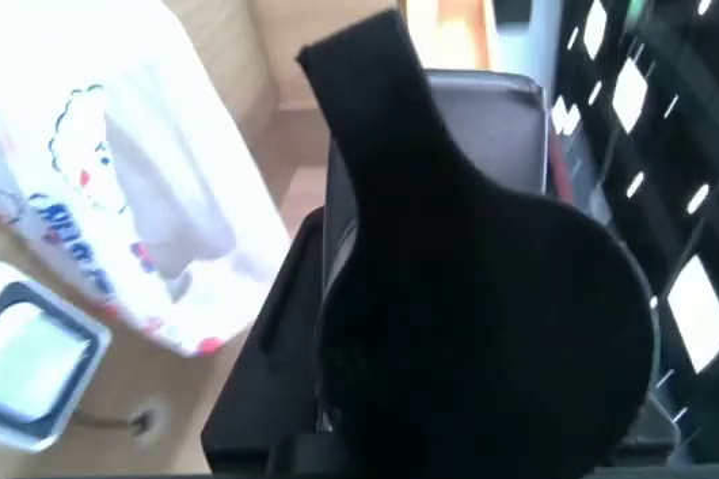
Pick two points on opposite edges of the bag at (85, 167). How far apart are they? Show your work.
True size ~ 20.4 cm
Endpoints: (25, 238), (190, 45)
Apparent size = sqrt((190 - 25)**2 + (238 - 45)**2) = 254 px
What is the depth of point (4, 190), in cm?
30.8
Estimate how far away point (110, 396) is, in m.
0.454
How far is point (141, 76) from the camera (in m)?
0.384
